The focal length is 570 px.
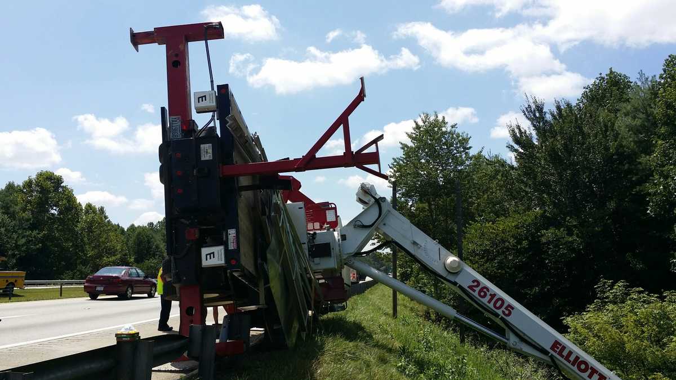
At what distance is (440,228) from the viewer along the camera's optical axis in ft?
147

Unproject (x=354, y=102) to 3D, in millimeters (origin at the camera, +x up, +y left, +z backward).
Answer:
(975, -186, -6379)

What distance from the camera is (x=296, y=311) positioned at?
23.6ft

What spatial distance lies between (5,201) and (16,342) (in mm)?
63164

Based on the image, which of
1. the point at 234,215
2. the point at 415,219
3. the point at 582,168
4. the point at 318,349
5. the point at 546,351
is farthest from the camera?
the point at 415,219

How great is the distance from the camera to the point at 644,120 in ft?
106

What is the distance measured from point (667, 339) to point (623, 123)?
19249 mm

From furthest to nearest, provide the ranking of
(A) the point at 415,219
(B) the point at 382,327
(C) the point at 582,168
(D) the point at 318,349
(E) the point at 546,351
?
(A) the point at 415,219
(C) the point at 582,168
(B) the point at 382,327
(E) the point at 546,351
(D) the point at 318,349

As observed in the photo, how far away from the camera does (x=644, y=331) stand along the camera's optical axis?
18.2 m

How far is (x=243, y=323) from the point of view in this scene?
6215mm

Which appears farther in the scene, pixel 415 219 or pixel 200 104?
pixel 415 219

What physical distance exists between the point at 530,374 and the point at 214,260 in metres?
12.3

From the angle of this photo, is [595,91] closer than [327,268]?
No

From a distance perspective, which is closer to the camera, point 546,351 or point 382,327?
point 546,351

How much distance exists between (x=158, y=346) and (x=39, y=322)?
9447 mm

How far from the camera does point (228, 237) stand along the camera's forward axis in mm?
5422

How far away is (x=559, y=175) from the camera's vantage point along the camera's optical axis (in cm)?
3325

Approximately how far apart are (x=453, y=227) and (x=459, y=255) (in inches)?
907

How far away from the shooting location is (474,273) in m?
8.52

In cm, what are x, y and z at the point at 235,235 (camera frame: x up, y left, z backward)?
(-43, 97, -545)

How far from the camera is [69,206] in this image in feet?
197

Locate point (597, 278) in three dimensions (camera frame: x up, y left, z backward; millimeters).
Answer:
(-4675, -13742, -30203)

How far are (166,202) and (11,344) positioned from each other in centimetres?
487
